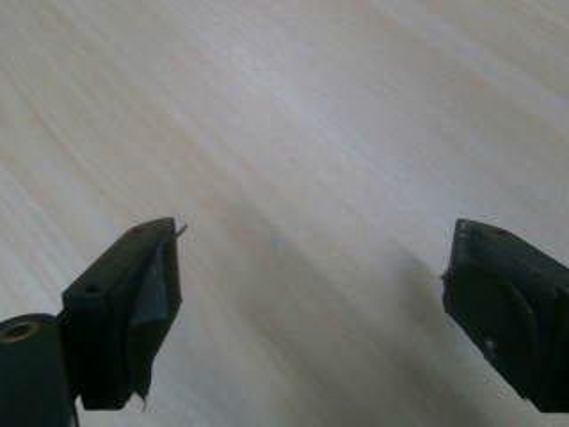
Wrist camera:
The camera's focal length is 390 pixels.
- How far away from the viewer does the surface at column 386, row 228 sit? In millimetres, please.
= 126
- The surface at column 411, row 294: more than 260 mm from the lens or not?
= no
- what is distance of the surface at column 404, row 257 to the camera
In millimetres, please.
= 124
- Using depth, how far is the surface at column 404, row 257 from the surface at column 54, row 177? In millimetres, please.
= 131
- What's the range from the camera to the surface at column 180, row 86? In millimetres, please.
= 147
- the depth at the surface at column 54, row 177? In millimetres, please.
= 146
